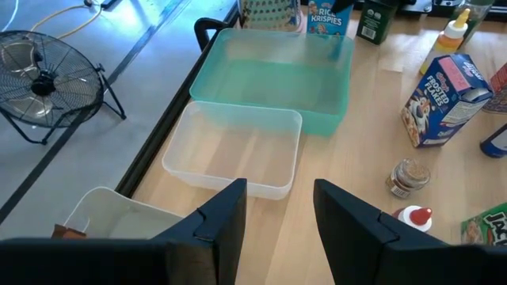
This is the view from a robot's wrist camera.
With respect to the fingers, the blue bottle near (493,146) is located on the right.
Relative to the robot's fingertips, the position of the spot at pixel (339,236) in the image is lower.
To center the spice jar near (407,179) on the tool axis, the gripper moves 184 mm to the right and 98 mm down.
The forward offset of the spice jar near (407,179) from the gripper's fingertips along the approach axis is 197 mm.
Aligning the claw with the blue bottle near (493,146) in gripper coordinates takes 336 mm to the right and 72 mm down.
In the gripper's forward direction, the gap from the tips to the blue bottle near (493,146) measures 252 mm.
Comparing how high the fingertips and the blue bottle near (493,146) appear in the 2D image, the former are lower.
